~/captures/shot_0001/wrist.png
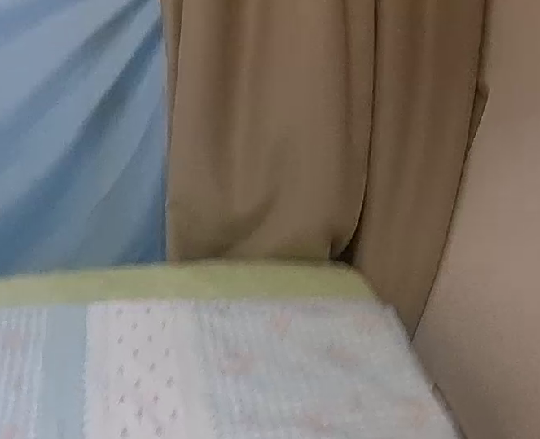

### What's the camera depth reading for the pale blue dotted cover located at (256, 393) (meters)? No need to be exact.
0.63 m.

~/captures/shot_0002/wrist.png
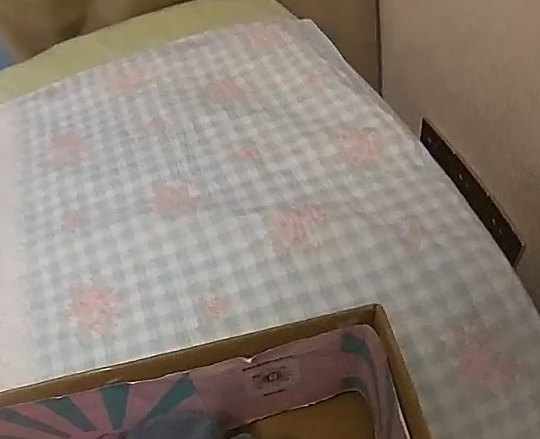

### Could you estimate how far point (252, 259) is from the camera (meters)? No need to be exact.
0.35 m.

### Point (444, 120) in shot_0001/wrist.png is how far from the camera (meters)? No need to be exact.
0.83 m.

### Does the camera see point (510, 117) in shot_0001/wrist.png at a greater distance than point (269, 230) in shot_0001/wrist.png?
No.

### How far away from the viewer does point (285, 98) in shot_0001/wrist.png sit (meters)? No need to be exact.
0.80 m.

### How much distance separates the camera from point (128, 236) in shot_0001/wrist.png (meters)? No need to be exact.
1.03 m.

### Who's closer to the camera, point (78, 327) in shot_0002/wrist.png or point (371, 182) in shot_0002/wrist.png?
Point (78, 327) in shot_0002/wrist.png.

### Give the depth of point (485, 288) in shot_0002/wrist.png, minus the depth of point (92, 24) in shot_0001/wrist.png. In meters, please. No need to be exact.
-0.51 m.

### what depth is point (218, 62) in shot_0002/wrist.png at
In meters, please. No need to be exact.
0.51 m.

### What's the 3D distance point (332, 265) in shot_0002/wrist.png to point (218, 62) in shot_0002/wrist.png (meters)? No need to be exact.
0.27 m.

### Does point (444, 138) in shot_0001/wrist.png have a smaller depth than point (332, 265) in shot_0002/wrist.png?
No.

